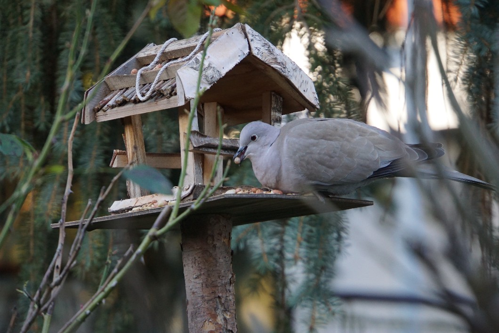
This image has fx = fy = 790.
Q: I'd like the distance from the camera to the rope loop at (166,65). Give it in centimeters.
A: In this image, the depth of the rope loop at (166,65) is roughly 96.0 cm.
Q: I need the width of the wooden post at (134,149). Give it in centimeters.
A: The physical width of the wooden post at (134,149) comes out to 2.3 cm.
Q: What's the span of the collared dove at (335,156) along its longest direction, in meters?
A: The estimated length of the collared dove at (335,156) is 0.325 m.
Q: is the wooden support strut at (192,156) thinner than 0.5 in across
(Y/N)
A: N
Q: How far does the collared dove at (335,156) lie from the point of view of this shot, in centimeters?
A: The z-distance from the camera to the collared dove at (335,156) is 99.5 cm.
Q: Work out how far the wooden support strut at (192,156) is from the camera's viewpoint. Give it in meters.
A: Along the camera's viewing axis, the wooden support strut at (192,156) is 0.962 m out.
